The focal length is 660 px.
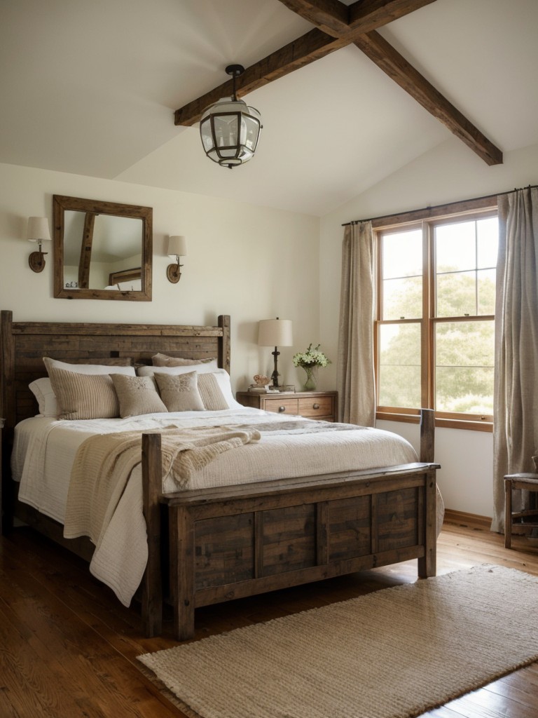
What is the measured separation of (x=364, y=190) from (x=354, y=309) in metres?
1.08

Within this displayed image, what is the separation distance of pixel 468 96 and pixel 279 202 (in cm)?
201

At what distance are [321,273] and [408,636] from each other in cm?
408

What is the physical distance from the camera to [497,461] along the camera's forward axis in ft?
15.4

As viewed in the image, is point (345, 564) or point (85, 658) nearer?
point (85, 658)

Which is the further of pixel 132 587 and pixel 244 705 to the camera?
pixel 132 587

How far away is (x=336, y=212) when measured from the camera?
6207 millimetres

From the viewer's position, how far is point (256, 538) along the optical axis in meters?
3.00

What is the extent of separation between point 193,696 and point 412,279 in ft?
13.3

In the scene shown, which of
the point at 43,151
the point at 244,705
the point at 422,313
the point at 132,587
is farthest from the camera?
the point at 422,313

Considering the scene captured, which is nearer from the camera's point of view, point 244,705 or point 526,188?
point 244,705

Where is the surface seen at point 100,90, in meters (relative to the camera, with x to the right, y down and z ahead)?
(-1.04, -1.65, 4.07)

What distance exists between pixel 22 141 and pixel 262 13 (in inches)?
72.6

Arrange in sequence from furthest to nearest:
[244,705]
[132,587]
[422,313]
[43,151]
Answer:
[422,313]
[43,151]
[132,587]
[244,705]

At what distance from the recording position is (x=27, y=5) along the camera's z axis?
10.8 ft

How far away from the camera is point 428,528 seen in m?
3.62

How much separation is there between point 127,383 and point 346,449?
5.58 feet

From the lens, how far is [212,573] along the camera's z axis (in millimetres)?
2875

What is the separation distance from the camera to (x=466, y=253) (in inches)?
205

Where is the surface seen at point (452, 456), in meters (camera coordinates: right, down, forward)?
(1.43, 0.76, 5.16)

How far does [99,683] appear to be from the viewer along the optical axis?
2.40 meters

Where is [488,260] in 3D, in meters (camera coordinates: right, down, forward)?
(1.67, -0.75, 5.04)

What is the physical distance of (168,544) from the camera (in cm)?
284
